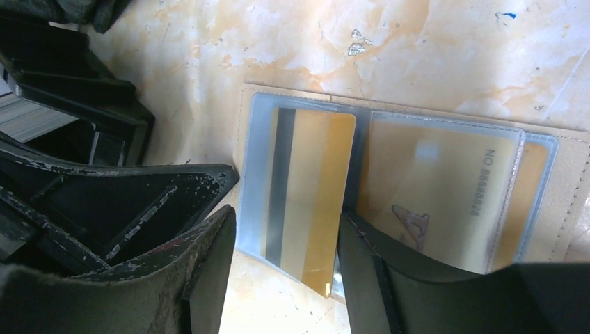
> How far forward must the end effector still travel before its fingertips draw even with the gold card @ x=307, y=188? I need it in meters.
0.011 m
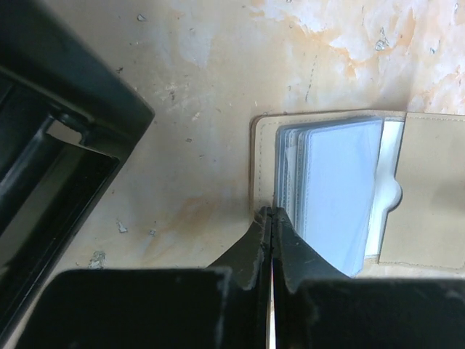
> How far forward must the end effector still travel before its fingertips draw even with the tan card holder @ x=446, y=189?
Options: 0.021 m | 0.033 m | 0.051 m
0.033 m
